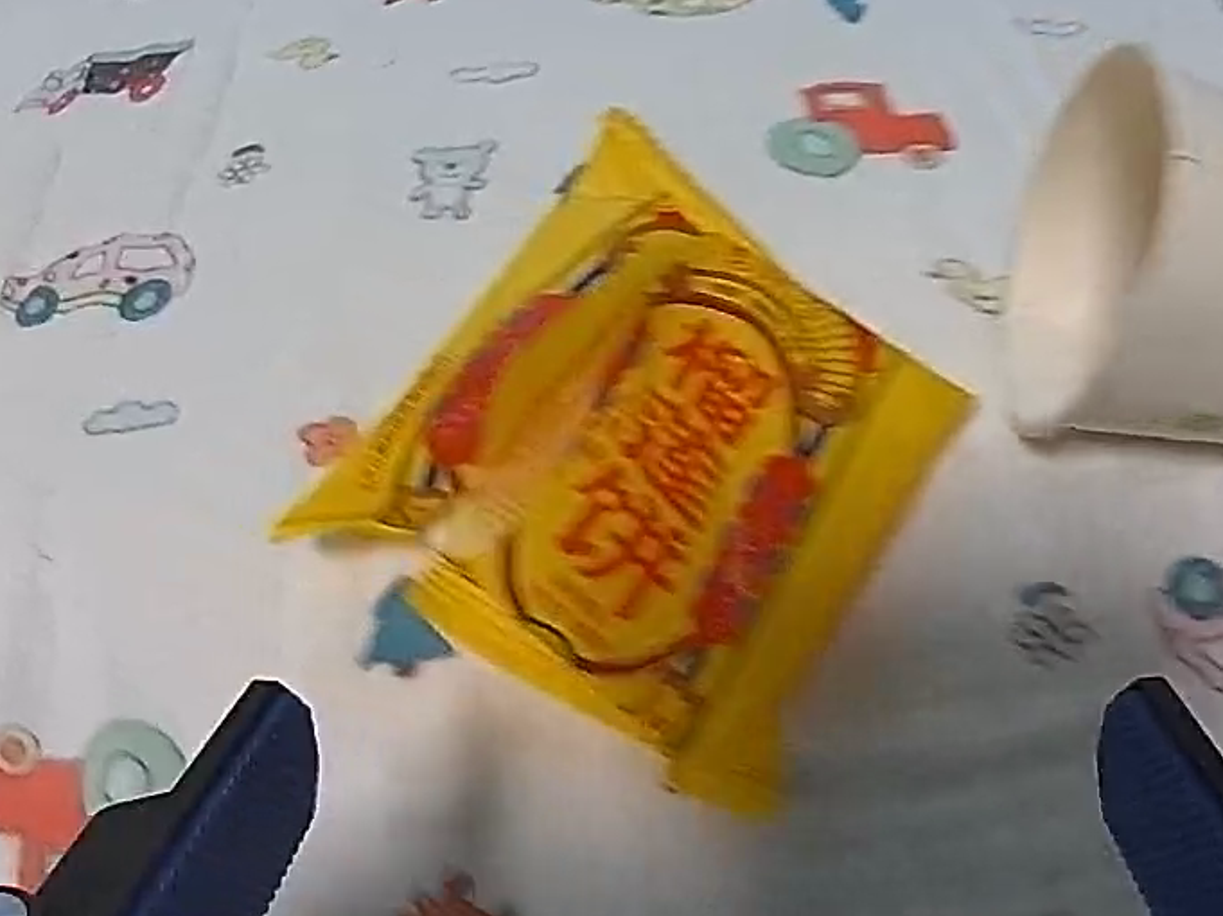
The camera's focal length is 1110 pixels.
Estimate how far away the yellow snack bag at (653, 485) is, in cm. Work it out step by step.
Physical size ≈ 7.5 cm
Edge pixels: (459, 329), (831, 627)
Size in pixels = √((831 - 459)² + (627 - 329)²) = 477 px
Depth = focal length × physical size / size in pixels = 1110 × 7.5 / 477 = 17.5 cm
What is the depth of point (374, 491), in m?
0.169
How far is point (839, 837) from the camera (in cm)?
15.9
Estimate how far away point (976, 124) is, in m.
0.263
